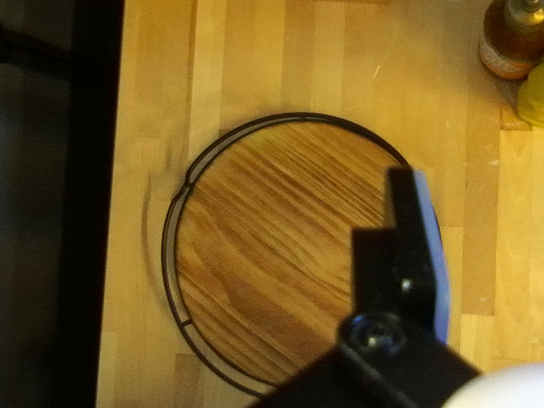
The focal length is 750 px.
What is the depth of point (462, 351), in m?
0.65
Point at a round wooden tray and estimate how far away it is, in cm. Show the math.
Location: (284, 187)
Edge pixels: (213, 370), (319, 114)
Size in the image = √((319 − 213)² + (370 − 114)²) = 277 px
Actual size ≈ 24.1 cm
Distance from the camera = focal length × actual size / size in the image = 750 × 24.1 / 277 = 65.3 cm
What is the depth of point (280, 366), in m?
0.64
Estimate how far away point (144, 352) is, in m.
0.69
